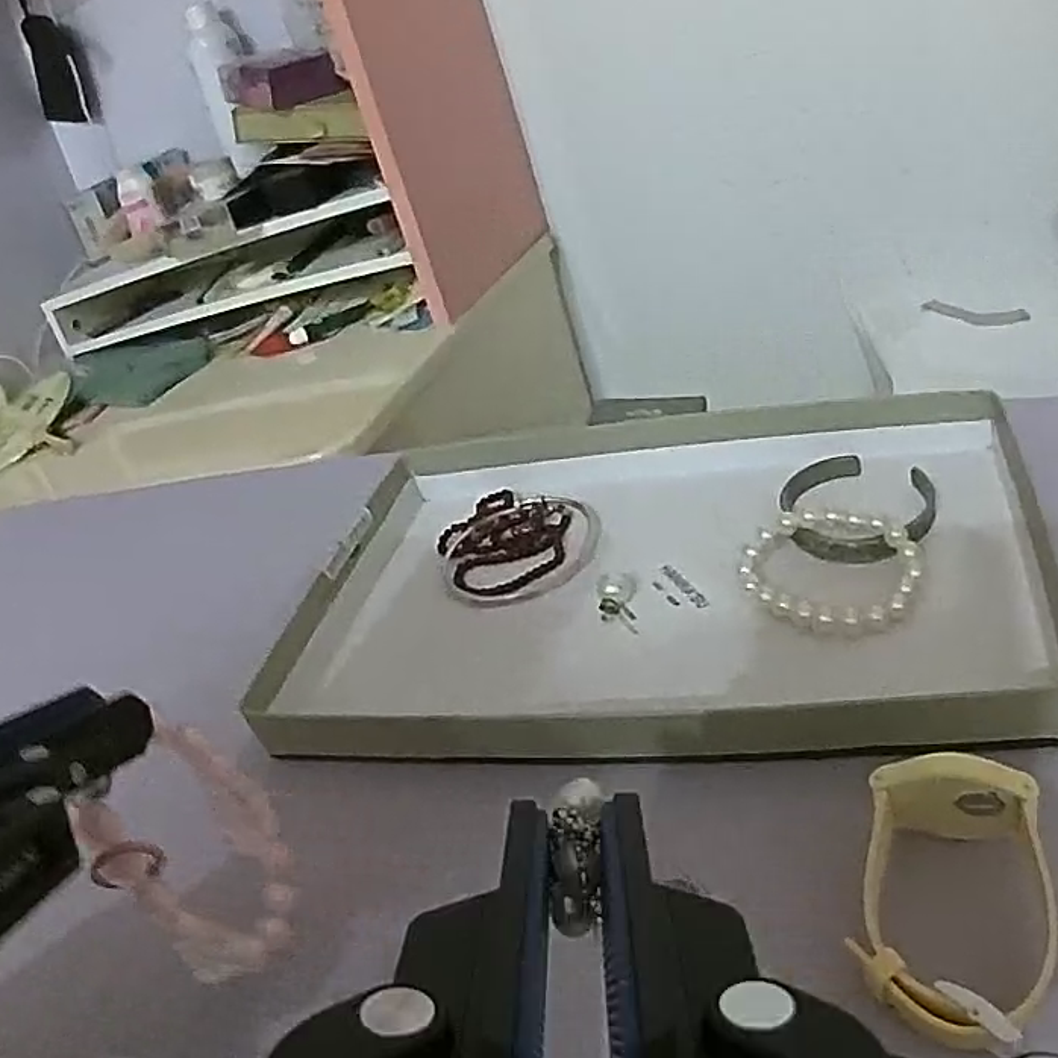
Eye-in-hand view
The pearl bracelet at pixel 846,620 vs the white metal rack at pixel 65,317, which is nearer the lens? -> The pearl bracelet
